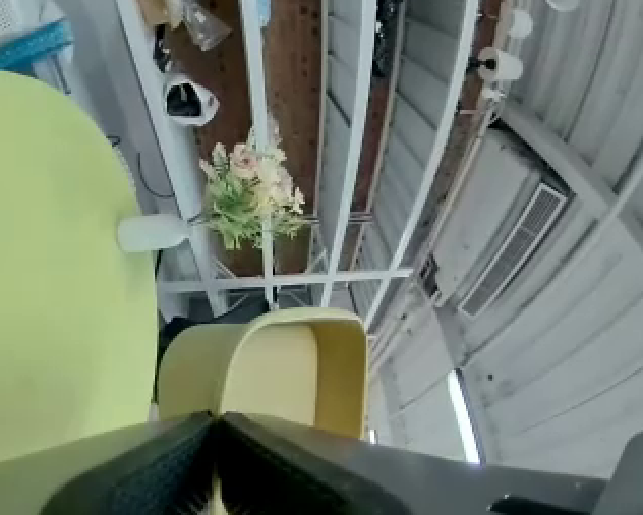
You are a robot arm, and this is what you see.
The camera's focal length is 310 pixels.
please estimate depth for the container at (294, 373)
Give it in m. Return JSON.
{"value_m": 0.19}
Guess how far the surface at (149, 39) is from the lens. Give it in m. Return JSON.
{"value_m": 0.99}
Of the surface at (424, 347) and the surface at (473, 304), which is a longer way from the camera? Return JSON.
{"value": "surface at (424, 347)"}
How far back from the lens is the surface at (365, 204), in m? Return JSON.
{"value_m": 2.73}
